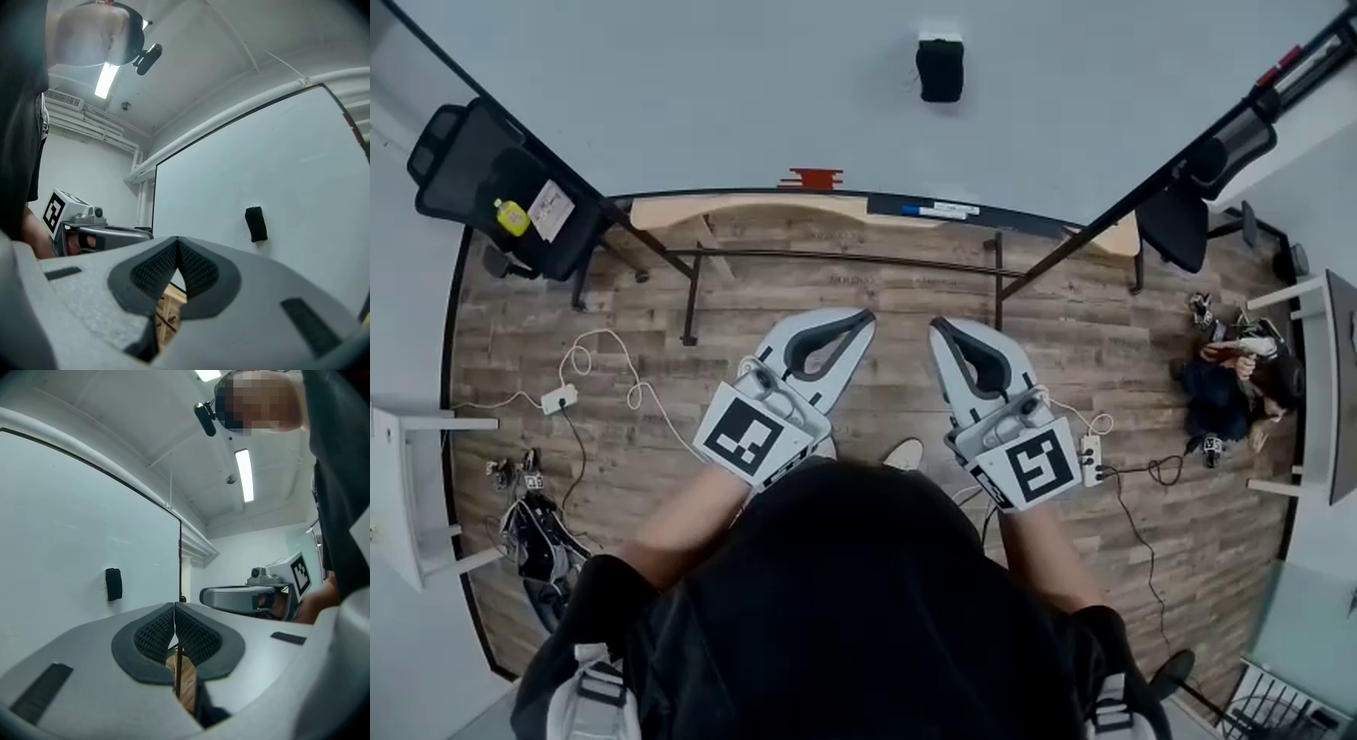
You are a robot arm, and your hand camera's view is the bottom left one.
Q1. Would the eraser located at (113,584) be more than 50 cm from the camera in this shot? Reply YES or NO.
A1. NO

